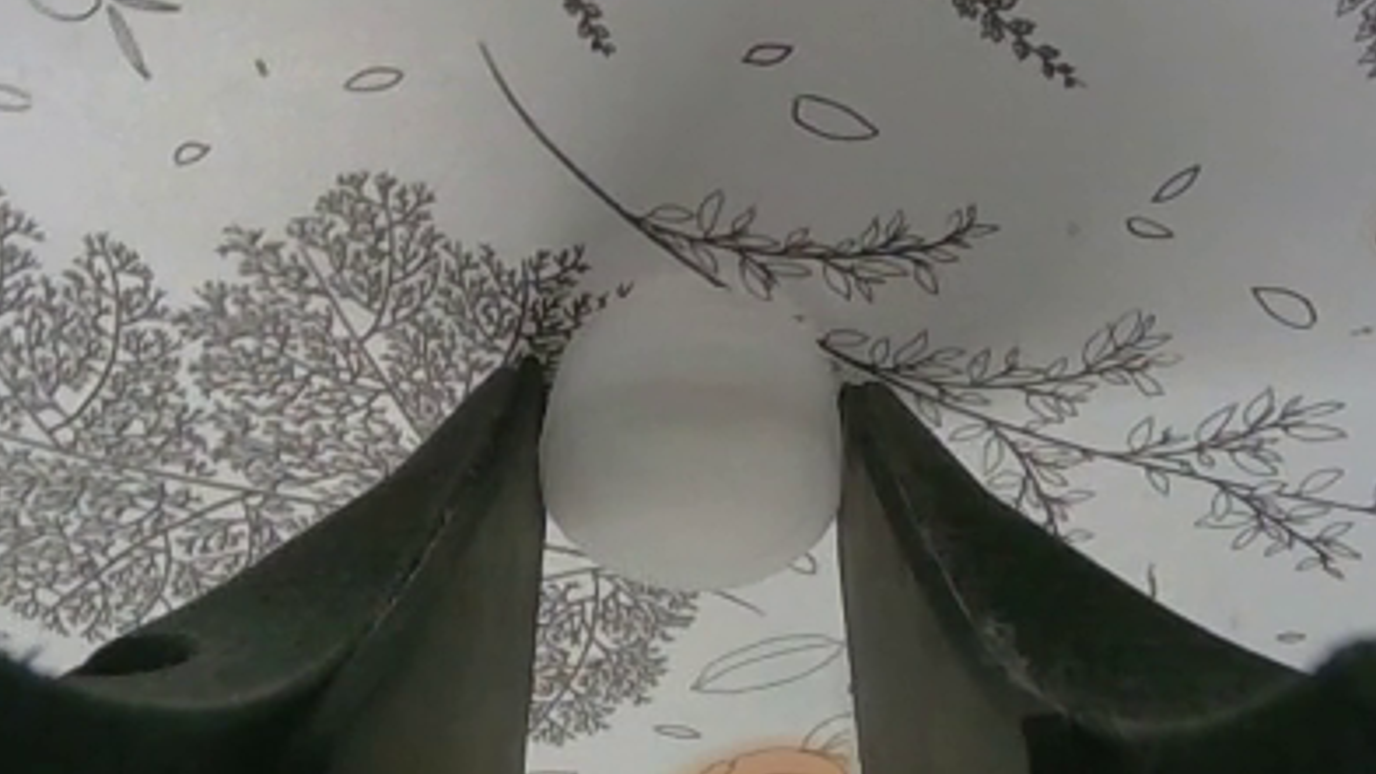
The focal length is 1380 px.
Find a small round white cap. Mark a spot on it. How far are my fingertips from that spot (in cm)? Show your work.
Where the fingertips would meet: at (694, 403), depth: about 14.9 cm
Small round white cap: at (691, 439), depth: about 13.4 cm
Ahead = object depth - fingertip depth = 13.4 - 14.9 = -1.5 cm
Right of the fingertips: about 0.0 cm
Down from the fingertips: about 0.2 cm
Distance = sqrt(ahead^2 + right^2 + down^2) = sqrt((-1.5)^2 + 0.0^2 + 0.2^2) = 1.5 cm
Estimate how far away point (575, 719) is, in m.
0.184
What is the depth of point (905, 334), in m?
0.145
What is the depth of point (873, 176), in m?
0.135
